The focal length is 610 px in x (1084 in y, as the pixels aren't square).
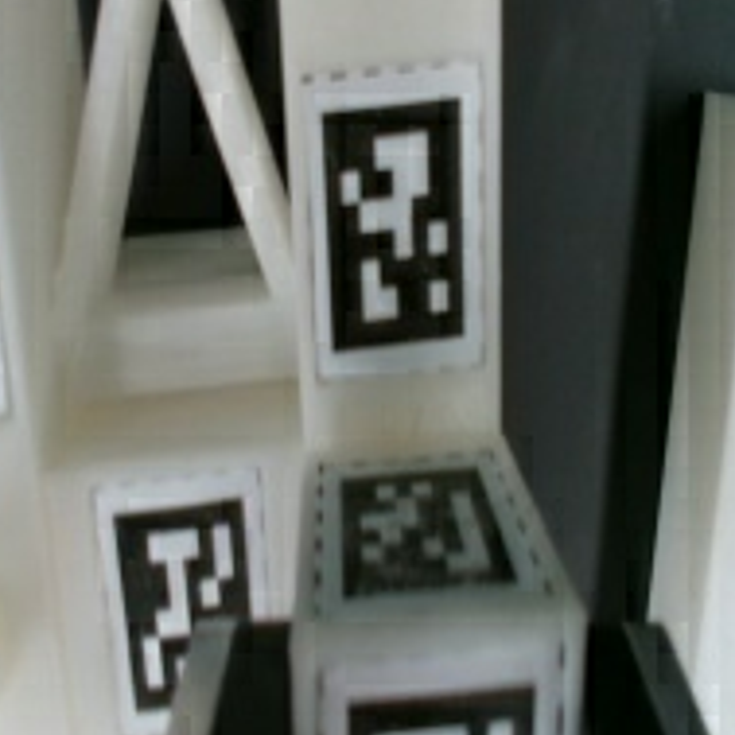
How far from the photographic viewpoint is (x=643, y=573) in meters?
0.213

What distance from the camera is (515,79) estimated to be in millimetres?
183

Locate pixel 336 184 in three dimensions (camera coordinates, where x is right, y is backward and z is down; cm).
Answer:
(-0.6, -11.4, -1.9)

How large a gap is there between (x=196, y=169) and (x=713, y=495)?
0.529ft

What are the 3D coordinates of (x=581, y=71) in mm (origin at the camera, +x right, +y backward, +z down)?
(64, -183, -50)

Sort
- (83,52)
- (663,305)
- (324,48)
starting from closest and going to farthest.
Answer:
(324,48)
(83,52)
(663,305)

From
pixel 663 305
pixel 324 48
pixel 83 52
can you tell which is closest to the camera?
pixel 324 48

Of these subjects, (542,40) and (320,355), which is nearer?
(320,355)

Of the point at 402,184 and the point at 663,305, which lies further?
the point at 663,305

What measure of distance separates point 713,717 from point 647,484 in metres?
0.044

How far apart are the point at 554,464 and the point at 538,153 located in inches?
2.33

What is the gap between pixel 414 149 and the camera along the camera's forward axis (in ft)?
0.370

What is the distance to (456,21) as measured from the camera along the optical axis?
0.358 feet

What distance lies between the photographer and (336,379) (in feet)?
0.387

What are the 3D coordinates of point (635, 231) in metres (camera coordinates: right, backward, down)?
(0.085, -0.191, -0.024)

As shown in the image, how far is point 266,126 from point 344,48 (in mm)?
78

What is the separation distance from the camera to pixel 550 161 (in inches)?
7.37

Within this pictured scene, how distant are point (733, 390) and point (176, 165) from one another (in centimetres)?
16.4

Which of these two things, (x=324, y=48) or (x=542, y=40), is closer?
(x=324, y=48)

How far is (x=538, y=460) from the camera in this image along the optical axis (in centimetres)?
20.5

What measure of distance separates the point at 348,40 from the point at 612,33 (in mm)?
107

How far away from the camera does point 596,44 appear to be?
0.181m

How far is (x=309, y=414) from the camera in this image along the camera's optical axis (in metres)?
0.118
